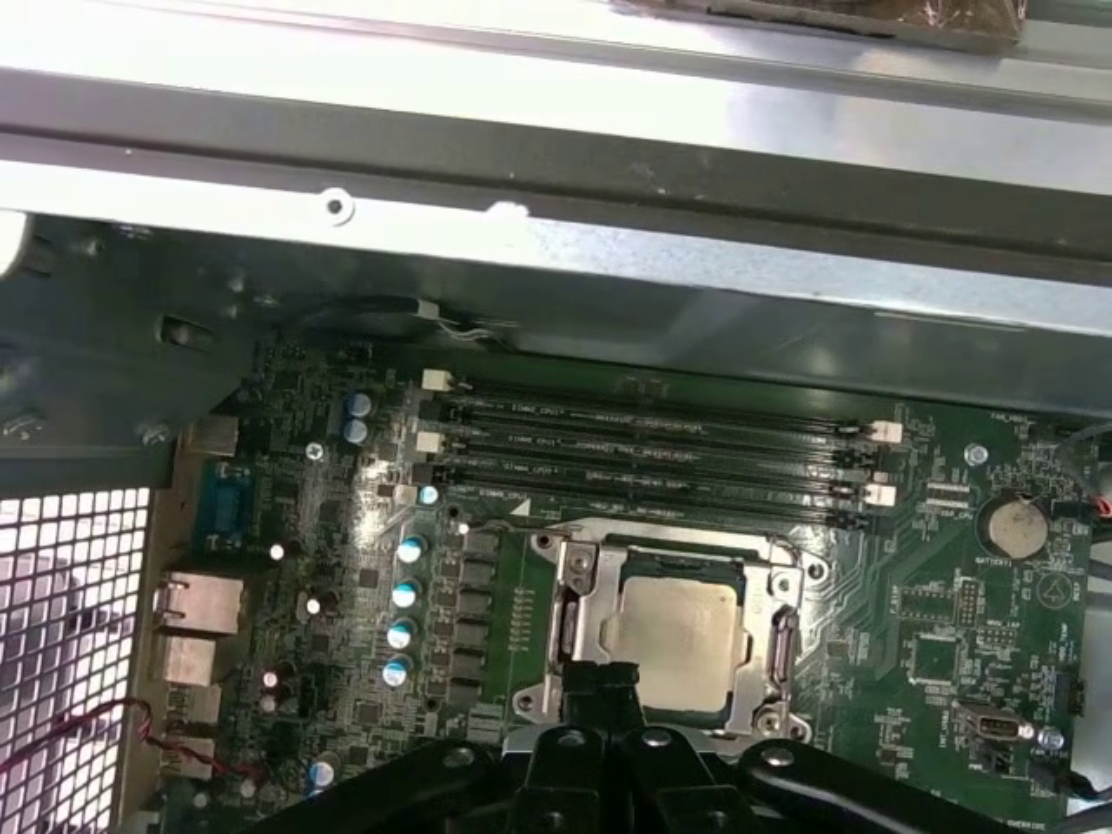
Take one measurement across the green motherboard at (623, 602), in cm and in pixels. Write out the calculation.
True size ≈ 28.3 cm
Edges: (246, 585), (1080, 623)
Apparent size = √((1080 − 246)² + (623 − 585)²) = 835 px
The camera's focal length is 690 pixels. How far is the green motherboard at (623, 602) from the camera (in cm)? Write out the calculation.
Distance from the camera = focal length × true size / apparent size = 690 × 28.3 / 835 = 23.4 cm
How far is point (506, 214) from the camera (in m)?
0.091
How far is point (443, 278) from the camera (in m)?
0.167
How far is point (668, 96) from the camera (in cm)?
26.9
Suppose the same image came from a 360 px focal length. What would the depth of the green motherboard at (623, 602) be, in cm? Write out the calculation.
Distance from the camera = focal length × true size / apparent size = 360 × 28.3 / 835 = 12.2 cm
